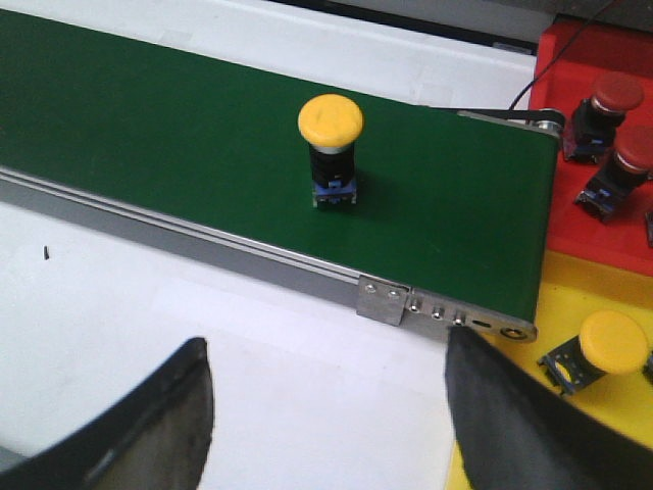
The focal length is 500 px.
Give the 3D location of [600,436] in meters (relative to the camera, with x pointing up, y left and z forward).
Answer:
(-0.029, -0.039, 0.071)

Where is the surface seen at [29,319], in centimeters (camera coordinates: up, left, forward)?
(-6.6, 22.6, 39.0)

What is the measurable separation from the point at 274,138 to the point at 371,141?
73 mm

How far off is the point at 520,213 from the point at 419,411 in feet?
0.50

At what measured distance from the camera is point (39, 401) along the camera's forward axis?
360 mm

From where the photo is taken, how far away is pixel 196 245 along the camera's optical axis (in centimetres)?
41.6

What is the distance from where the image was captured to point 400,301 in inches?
13.15

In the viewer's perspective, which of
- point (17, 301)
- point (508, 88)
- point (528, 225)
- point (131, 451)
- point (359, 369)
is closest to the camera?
point (131, 451)

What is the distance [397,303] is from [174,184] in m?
0.18

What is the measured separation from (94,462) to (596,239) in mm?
422

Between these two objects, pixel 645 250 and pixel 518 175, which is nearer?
pixel 518 175

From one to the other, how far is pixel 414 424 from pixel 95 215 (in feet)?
1.01

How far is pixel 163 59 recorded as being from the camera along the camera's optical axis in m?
0.42

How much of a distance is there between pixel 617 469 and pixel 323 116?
246mm

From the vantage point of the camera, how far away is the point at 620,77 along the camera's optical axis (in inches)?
15.29

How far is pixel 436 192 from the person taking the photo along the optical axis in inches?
13.86

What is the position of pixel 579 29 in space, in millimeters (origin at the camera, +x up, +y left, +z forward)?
(190, -238, 472)

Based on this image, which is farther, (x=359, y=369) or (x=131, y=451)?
(x=359, y=369)

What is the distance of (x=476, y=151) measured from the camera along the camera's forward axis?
1.206 ft

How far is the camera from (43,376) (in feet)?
1.21

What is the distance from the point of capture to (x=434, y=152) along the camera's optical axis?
36.8 cm

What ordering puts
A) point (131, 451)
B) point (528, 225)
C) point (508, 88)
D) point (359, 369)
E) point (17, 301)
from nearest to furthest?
point (131, 451) → point (528, 225) → point (359, 369) → point (17, 301) → point (508, 88)
